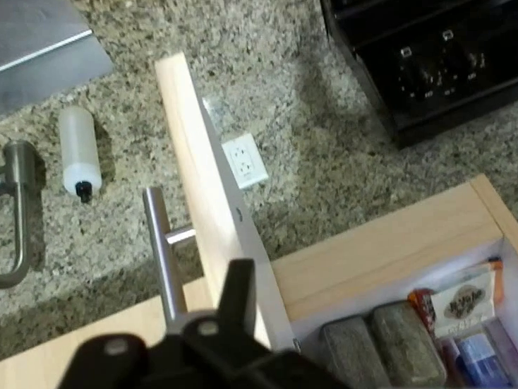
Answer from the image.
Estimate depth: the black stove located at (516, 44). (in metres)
It's roughly 0.831 m from the lens.
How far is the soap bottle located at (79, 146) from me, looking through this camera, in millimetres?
Estimated at 945 mm.
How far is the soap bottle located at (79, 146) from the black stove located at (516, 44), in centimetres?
Estimated: 77.4 cm.
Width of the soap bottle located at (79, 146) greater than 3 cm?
yes
